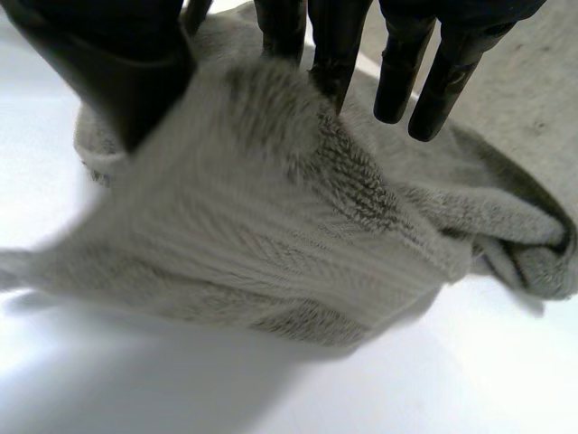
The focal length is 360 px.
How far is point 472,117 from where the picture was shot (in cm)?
64.6

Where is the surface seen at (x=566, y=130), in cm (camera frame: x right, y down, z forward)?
(45.0, -13.4, 56.5)

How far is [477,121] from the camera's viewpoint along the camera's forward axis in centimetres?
64.3

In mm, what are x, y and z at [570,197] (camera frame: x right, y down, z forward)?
(470, -27, 582)

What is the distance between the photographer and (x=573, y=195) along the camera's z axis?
57.8 centimetres

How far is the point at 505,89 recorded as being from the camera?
605mm

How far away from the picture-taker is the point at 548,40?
21.81 inches

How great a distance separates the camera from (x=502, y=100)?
61.1cm

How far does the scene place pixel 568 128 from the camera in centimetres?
56.3

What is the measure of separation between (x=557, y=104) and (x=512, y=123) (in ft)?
0.215

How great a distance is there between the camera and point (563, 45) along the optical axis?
0.545m

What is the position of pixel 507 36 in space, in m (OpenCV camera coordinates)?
(0.368, -0.295, 0.585)

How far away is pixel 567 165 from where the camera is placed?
1.884ft
